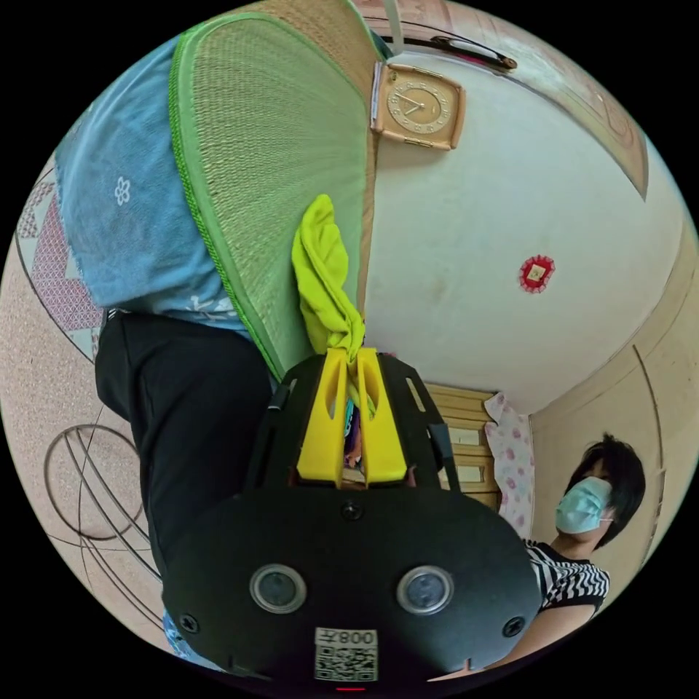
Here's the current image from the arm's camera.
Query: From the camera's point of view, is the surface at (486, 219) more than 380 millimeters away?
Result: yes
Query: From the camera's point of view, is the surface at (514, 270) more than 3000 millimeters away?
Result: no
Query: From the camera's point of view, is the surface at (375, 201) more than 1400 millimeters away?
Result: no
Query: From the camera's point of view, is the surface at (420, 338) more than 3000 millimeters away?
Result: no
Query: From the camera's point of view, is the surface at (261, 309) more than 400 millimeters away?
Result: no
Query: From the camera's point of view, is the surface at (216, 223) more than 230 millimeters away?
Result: no
